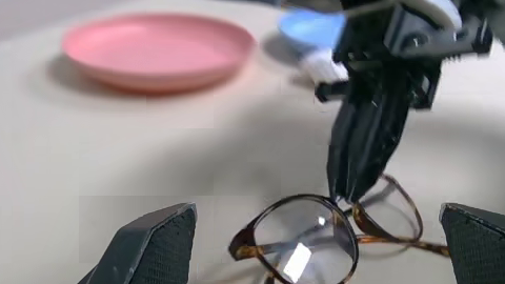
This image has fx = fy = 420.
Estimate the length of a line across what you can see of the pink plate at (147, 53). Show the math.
Real span ~ 17.5 cm
Edges: (65, 53), (250, 53)
Span in the image = 250 - 65 = 185 px
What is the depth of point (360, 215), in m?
0.237
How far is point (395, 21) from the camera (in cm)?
18.6
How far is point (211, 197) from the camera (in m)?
0.247
